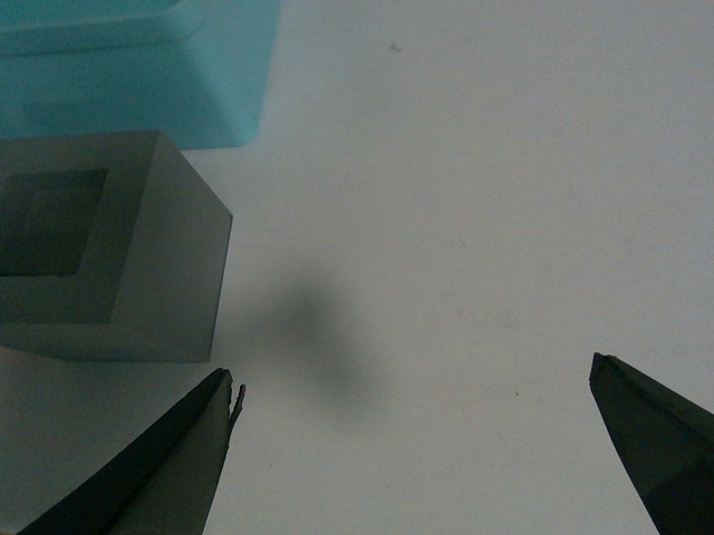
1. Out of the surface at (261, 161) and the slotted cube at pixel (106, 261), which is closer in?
The slotted cube at pixel (106, 261), I think.
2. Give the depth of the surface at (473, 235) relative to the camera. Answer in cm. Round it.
Somewhere near 25 centimetres.
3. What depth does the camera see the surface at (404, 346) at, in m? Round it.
That's 0.23 metres.
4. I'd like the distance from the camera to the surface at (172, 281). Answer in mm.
The surface at (172, 281) sits about 208 millimetres away.
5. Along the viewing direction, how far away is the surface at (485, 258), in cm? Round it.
I'd estimate 24 centimetres.
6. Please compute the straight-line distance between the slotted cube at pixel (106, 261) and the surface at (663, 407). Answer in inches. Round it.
Roughly 7 inches in a straight line.
